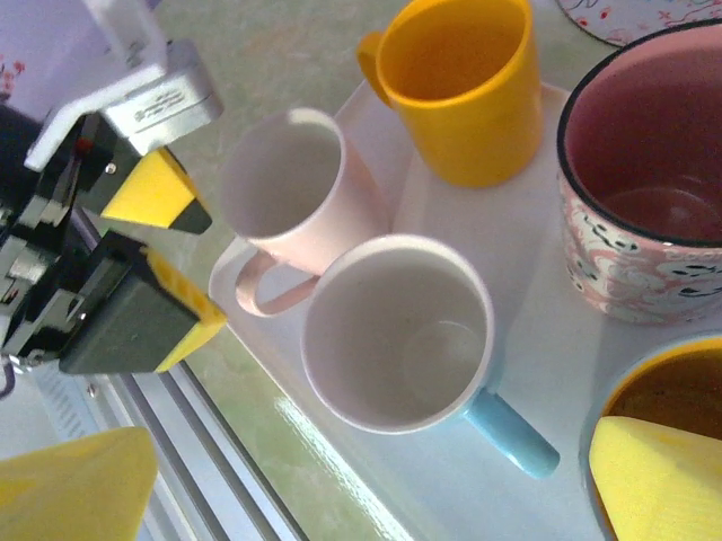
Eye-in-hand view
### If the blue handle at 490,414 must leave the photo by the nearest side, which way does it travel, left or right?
right

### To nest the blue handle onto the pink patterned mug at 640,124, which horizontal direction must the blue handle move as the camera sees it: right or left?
right

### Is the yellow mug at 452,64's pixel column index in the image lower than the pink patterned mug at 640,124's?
yes

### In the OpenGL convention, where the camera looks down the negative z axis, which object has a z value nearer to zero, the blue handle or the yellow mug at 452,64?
the blue handle

